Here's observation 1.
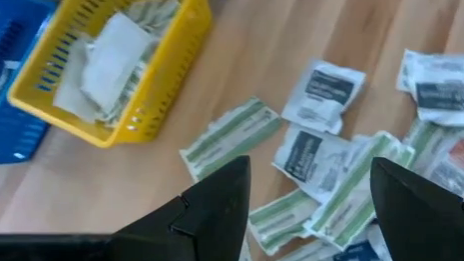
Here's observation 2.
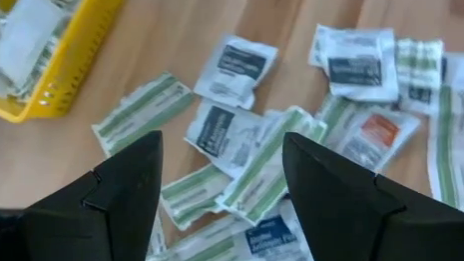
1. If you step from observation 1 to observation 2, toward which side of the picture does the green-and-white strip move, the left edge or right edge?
left edge
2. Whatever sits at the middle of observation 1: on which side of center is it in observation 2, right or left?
left
